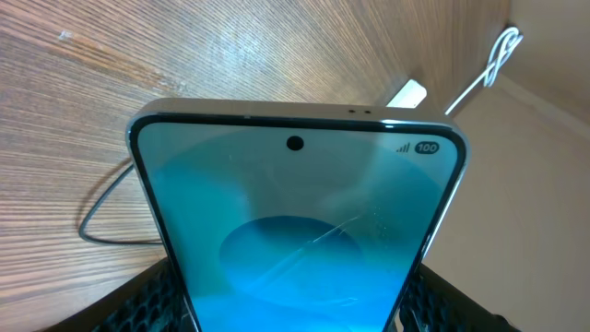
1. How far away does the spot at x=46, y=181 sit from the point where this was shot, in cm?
about 22.5 cm
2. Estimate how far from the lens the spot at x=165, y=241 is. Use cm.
about 8.0 cm
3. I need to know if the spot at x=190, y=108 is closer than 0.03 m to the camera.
nope
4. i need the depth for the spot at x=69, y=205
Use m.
about 0.252 m
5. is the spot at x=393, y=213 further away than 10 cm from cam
nope
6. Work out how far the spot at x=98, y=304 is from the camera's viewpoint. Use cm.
about 6.3 cm
